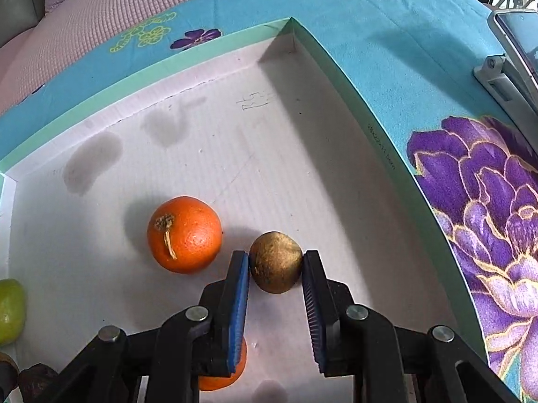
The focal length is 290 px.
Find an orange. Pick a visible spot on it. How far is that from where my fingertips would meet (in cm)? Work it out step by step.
Where the fingertips would meet: at (274, 265), depth ≈ 12.9 cm
Orange: at (183, 232), depth ≈ 11.6 cm
Forward = object depth - fingertip depth = 11.6 - 12.9 = -1.3 cm
Right of the fingertips ≈ -3.8 cm
Down from the fingertips ≈ -1.7 cm
Distance = √(forward² + right² + down²) = √((-1.3)² + (-3.8)² + (-1.7)²) = 4.4 cm
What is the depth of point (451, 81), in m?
0.167
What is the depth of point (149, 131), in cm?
18.5
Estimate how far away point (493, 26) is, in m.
0.123
